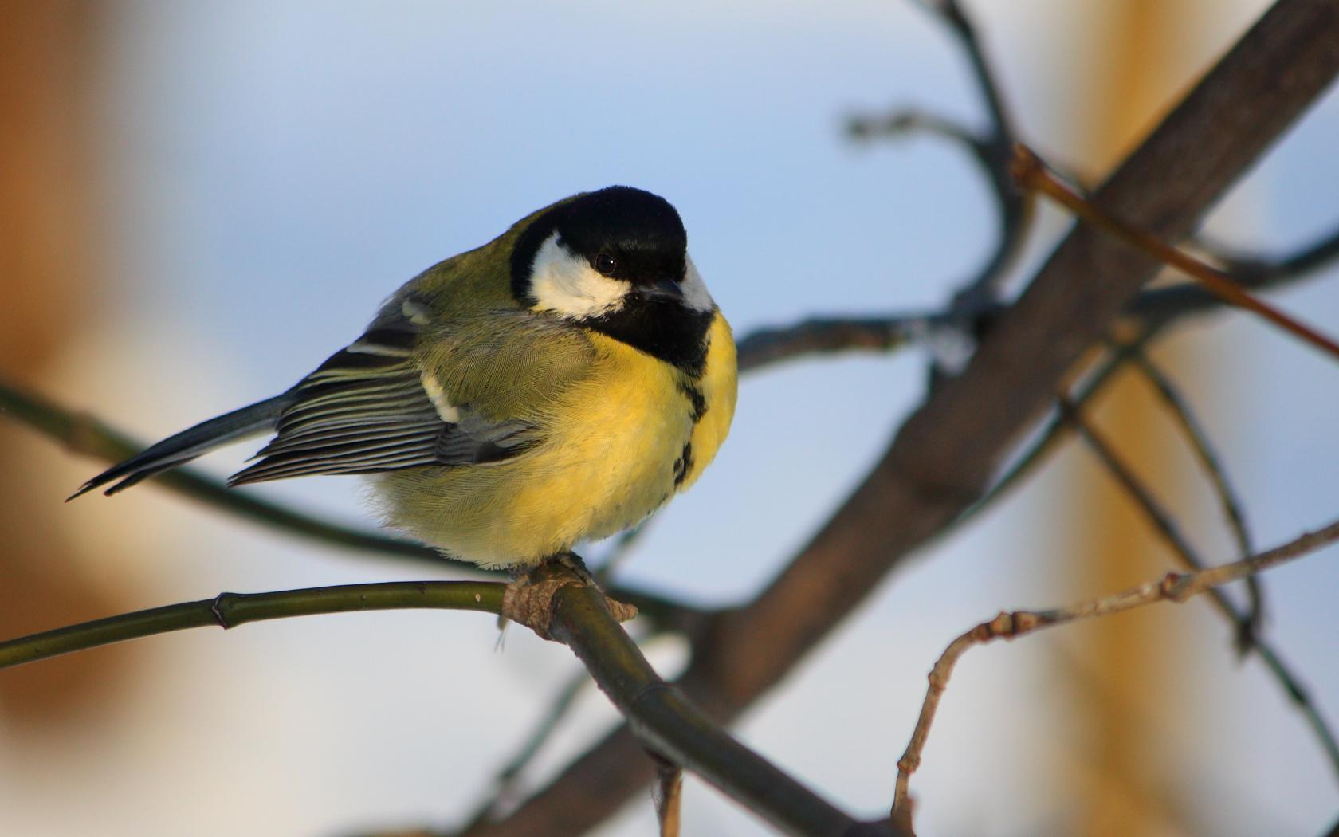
**From this photo, how wide is the great tit at column 514, row 390? [mm] No need to be exact. Tell me briefly.**
54 mm

